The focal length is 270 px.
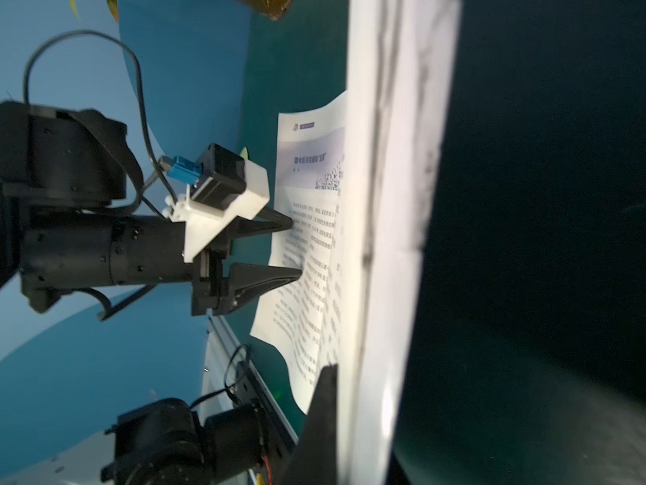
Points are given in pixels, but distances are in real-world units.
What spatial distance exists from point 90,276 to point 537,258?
30.0cm

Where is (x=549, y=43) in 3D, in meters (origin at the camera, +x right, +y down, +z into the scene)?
(0.111, -0.091, 0.125)

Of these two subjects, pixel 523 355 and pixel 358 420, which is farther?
pixel 523 355

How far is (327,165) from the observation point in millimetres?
263

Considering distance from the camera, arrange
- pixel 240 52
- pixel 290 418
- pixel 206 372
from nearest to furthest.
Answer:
pixel 290 418, pixel 240 52, pixel 206 372

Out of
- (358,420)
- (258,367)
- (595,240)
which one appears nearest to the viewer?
(358,420)

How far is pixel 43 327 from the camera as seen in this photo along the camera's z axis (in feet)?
1.604

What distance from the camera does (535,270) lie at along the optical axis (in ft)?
0.415

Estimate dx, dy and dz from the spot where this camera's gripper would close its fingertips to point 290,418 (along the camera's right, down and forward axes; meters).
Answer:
(-0.039, 0.129, 0.205)

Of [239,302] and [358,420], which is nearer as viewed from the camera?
[358,420]

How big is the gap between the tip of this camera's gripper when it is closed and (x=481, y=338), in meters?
0.095

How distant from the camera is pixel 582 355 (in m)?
0.112

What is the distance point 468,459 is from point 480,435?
16 mm

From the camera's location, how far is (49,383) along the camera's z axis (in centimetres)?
51.4

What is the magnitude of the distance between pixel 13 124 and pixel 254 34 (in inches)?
16.57

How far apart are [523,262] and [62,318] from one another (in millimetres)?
675

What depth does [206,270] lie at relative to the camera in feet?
0.799

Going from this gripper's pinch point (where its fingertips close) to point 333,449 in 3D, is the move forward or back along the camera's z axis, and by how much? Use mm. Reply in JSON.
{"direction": "back", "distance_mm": 32}

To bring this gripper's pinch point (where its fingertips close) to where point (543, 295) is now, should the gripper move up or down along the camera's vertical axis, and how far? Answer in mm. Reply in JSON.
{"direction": "up", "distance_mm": 24}

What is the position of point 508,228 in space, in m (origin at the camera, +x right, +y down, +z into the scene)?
(0.096, -0.007, 0.136)

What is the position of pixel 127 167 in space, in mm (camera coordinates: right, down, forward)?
(-151, -54, 215)

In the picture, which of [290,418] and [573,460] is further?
[290,418]

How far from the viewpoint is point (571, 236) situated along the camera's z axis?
116 millimetres

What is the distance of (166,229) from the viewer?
23.3 centimetres

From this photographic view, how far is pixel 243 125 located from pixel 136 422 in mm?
435

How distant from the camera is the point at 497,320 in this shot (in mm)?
139

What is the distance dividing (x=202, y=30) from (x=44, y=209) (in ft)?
1.465
